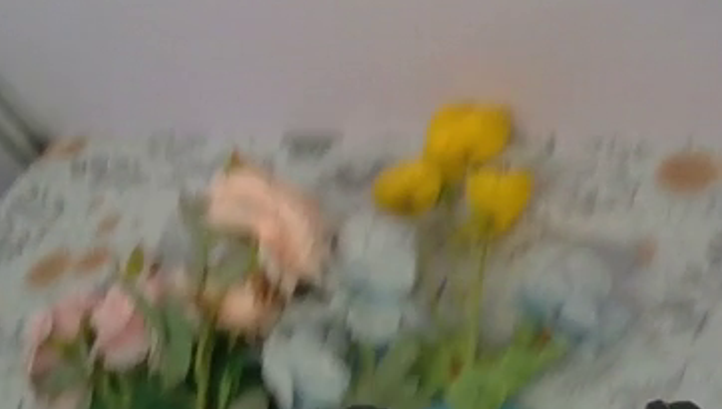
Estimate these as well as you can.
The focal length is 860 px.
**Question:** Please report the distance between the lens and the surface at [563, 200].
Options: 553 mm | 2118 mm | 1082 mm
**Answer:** 553 mm

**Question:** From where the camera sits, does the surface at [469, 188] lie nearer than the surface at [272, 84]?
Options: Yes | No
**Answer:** Yes

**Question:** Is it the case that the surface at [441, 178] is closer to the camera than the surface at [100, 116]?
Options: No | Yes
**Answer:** Yes

